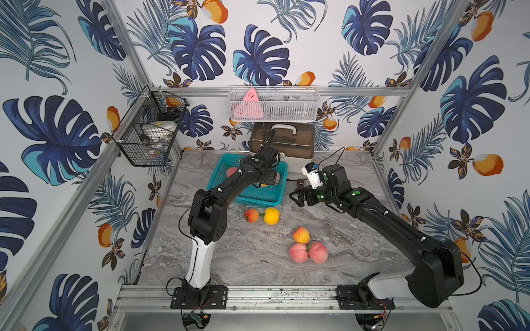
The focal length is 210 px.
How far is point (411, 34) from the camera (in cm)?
79.0
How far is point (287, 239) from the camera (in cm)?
90.5
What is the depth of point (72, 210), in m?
0.549
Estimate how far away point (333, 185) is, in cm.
64.2
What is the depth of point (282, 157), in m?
1.029
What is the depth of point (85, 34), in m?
0.632
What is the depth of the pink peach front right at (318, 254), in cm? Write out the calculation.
Actual size: about 7.9 cm
Opposite edges: (311, 246), (326, 261)
Size in pixels = sqrt((326 - 311)^2 + (261 - 246)^2) = 21 px
Distance = focal length * actual size / size in pixels = 210 * 7.9 / 21 = 79.0 cm
